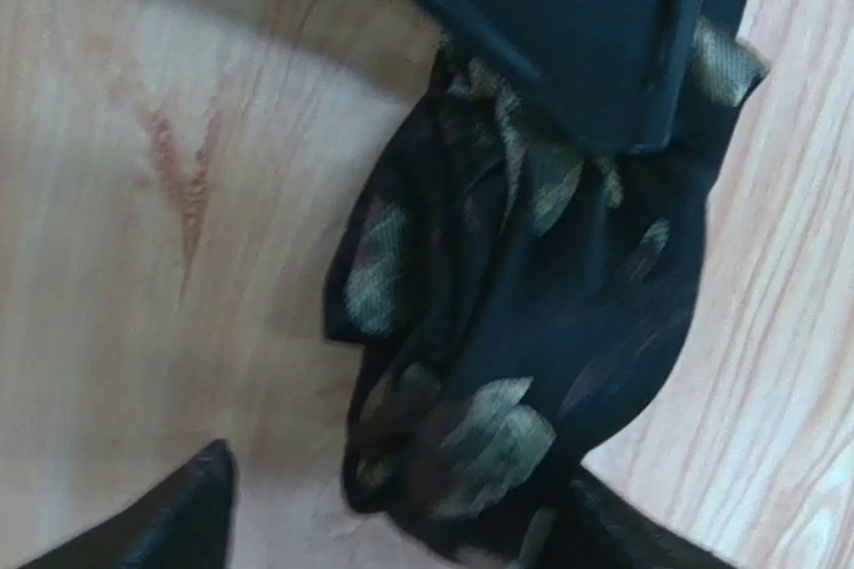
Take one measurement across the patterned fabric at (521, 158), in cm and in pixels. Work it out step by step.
Actual size ≈ 4.8 cm
Endpoints: (418, 104), (702, 253)
Size in pixels = √((702 − 418)² + (253 − 104)²) = 321 px
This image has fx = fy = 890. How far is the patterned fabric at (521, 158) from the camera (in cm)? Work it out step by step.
Depth = focal length × actual size ÷ size in pixels = 890 × 4.8 ÷ 321 = 13.3 cm
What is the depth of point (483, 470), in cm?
12.7
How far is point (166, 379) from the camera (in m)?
0.15
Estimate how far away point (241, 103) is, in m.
0.14
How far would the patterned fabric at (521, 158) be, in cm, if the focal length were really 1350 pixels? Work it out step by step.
Depth = focal length × actual size ÷ size in pixels = 1350 × 4.8 ÷ 321 = 20.2 cm
